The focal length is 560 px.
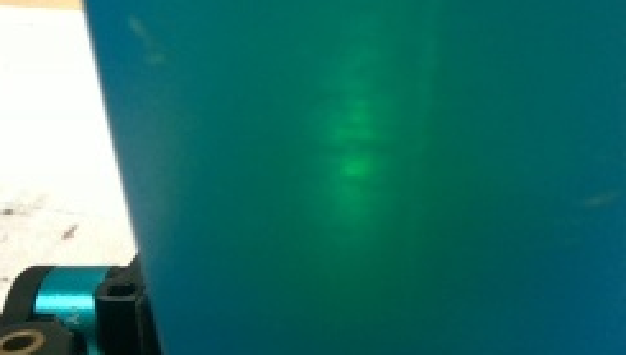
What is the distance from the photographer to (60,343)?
0.216 ft

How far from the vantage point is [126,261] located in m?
0.192

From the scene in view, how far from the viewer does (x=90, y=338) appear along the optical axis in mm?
79

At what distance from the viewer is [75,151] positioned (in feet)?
0.819

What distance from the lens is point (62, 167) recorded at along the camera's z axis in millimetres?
240

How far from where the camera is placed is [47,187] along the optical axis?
22.8 cm

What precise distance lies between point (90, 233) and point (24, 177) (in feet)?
0.179

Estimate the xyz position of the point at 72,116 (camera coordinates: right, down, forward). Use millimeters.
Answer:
(-120, -31, 277)

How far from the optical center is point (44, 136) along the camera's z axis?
0.261m

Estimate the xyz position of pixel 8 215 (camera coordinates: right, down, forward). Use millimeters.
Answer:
(-118, 15, 213)

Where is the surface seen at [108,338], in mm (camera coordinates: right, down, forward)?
(-29, 23, 78)

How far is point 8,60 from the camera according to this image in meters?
0.336

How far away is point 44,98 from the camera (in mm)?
293
